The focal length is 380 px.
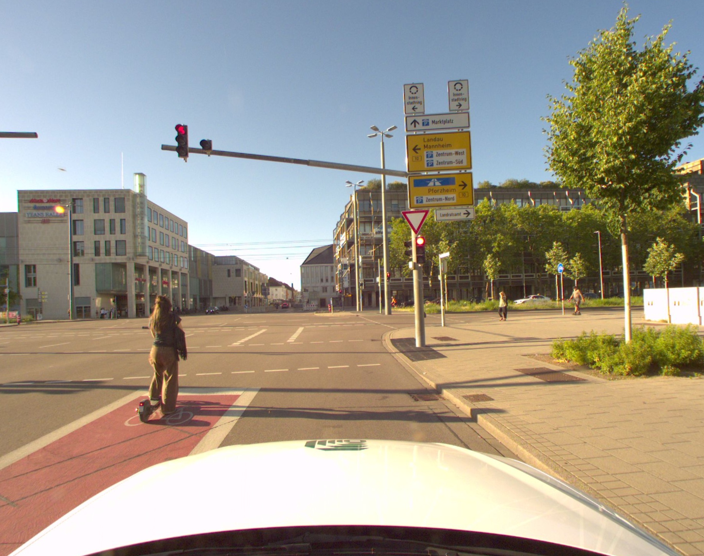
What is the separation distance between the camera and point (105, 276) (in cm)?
5919

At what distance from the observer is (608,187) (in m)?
7.68

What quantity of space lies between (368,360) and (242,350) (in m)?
4.25

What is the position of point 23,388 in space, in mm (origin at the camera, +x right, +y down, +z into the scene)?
(-5981, 1979, 6398)

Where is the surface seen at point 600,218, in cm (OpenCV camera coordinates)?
(494, -116, 789)

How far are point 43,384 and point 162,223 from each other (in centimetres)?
7477

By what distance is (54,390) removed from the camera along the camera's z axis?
20.2ft

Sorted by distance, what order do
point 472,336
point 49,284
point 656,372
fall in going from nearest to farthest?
point 656,372, point 472,336, point 49,284

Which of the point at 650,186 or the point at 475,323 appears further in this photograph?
the point at 475,323

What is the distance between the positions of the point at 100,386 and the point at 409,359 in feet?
21.4

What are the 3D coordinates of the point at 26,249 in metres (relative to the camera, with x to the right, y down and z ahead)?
(-52.30, -4.39, 57.54)

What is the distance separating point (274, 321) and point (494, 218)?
5578 cm

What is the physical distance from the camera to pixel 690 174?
7.32m

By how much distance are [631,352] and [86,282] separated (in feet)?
232

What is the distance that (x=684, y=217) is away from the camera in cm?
6460

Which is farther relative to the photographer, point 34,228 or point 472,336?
point 34,228

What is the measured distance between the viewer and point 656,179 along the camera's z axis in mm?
7371

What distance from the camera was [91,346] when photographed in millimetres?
12770

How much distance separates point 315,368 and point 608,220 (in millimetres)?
6624

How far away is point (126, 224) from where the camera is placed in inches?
2365

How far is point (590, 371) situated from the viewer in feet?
22.5

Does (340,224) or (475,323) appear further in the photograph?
(340,224)

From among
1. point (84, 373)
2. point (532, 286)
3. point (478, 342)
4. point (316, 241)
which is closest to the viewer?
point (84, 373)
